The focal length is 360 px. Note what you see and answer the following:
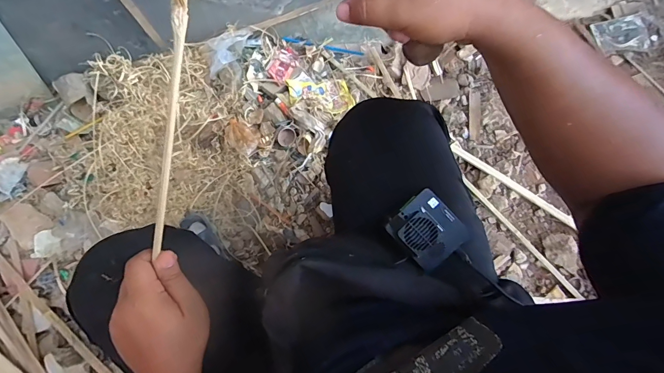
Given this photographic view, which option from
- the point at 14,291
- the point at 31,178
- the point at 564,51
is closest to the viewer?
the point at 564,51

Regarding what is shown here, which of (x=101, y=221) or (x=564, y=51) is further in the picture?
(x=101, y=221)

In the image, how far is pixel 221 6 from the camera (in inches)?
32.79

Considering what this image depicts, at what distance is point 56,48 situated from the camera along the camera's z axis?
2.833 ft

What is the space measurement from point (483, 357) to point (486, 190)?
696 millimetres

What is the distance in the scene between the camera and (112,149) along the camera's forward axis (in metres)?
0.833

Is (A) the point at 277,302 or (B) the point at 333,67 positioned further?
(B) the point at 333,67

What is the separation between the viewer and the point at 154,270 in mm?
351

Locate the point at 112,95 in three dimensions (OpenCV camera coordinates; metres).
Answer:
(-0.546, -0.228, 0.902)

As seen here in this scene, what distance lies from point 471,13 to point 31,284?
39.50 inches

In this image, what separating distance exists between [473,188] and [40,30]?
1.085m

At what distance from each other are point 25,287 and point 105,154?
34.1cm

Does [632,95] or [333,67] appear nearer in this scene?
[632,95]

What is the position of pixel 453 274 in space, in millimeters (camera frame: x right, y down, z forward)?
(147, 107, 441)

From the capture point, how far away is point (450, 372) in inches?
11.14

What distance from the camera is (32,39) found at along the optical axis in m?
0.837

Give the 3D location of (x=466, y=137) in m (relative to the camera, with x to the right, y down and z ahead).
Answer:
(0.362, -0.132, 0.974)

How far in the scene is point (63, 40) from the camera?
0.854 meters

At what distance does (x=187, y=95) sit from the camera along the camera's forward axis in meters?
0.906

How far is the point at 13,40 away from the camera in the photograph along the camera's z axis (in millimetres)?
824

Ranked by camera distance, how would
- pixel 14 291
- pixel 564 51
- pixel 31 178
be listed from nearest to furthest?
pixel 564 51 < pixel 14 291 < pixel 31 178

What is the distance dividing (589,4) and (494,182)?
0.688 metres

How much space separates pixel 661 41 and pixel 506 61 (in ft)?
4.001
